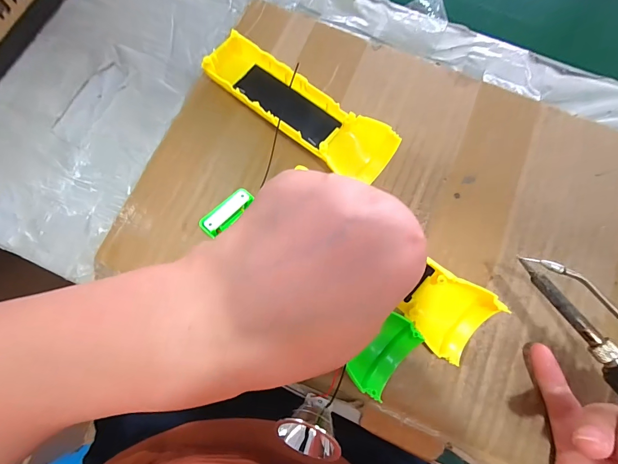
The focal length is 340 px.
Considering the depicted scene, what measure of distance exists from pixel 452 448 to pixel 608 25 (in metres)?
0.94

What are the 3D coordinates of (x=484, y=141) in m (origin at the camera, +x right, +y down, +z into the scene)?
(0.140, -0.072, 0.269)

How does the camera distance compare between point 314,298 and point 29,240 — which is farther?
point 29,240

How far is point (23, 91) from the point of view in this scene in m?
0.29

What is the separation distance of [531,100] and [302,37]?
0.20 metres

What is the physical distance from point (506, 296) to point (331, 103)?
19.1cm

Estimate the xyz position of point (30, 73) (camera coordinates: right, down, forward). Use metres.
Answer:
(-0.241, -0.137, 0.291)

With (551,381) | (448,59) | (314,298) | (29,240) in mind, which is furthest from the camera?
(448,59)

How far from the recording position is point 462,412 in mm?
223

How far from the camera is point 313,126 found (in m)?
0.26

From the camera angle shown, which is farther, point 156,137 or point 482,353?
point 156,137

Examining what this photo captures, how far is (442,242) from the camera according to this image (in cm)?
24.8

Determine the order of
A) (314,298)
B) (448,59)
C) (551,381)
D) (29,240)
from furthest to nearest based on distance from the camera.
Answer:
1. (448,59)
2. (29,240)
3. (551,381)
4. (314,298)

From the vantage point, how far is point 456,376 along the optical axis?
229 mm

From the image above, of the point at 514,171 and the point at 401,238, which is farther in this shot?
the point at 514,171

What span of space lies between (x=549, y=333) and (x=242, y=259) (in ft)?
0.75

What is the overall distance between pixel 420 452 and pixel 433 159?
0.21 meters

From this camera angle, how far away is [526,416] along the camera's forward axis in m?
0.22

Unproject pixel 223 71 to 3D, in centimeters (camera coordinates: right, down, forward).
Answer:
(-6.8, -12.9, 27.1)

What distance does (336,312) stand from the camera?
0.413 feet

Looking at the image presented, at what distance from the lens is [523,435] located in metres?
0.22

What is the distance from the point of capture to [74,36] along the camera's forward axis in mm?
298

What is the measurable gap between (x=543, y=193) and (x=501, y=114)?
0.07 meters
